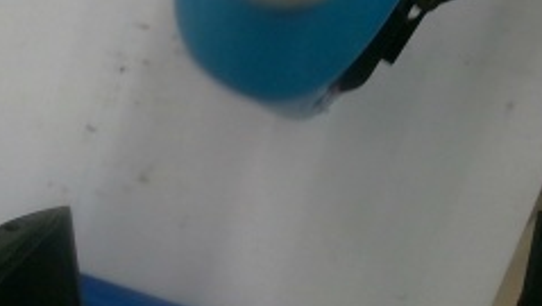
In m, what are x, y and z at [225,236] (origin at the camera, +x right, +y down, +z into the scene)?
(-0.033, 0.060, 0.348)

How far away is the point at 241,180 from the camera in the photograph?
346mm

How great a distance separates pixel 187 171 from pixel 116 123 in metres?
0.06

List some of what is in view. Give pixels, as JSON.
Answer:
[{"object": "bottle", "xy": [291, 3]}]

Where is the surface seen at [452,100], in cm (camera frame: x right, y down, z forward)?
(12.1, -3.4, 33.9)

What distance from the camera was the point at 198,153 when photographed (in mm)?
346

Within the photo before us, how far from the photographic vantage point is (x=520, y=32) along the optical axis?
33.6 centimetres

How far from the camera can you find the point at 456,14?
0.34 metres

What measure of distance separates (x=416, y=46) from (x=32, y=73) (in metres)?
0.27

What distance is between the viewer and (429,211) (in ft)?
1.13

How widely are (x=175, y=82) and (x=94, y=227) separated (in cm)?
12.1

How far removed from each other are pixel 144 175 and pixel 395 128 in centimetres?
17.8

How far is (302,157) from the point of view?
0.34 meters

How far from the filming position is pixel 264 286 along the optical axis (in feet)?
1.15

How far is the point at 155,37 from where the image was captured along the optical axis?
0.34 metres
